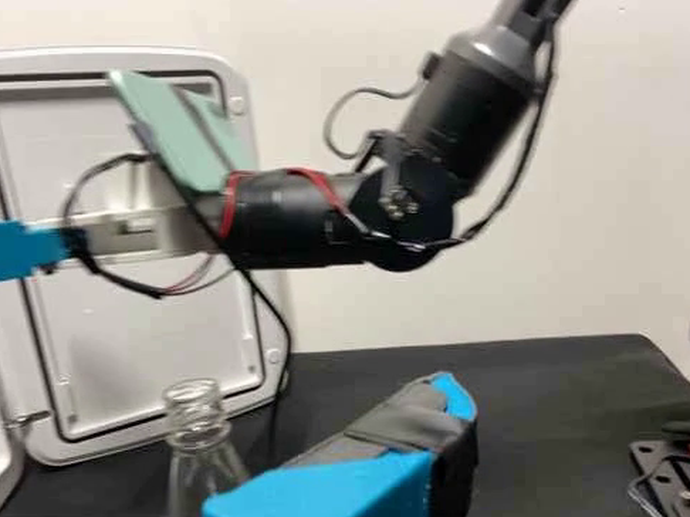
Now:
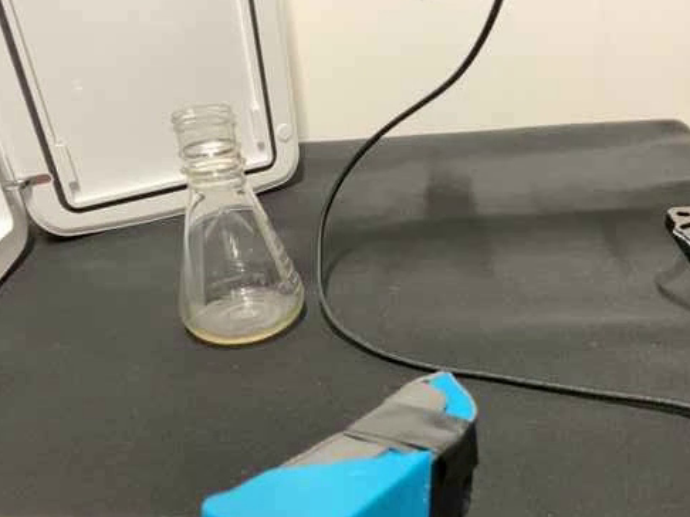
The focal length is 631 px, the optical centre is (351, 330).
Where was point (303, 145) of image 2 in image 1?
[292, 357]
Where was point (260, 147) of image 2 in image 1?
[250, 369]
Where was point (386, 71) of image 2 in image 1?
[369, 293]
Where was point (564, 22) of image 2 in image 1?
[524, 252]
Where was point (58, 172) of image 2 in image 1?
[58, 407]
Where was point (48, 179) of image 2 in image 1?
[48, 415]
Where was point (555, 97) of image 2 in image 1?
[524, 313]
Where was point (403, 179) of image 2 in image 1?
[385, 397]
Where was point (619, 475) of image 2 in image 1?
out of view
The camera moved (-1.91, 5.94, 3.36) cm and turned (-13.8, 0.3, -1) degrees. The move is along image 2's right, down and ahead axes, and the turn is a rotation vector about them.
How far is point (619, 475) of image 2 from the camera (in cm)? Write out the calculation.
Same point in image 1: out of view, so can't triangulate
Estimated depth ≈ 26.4 cm
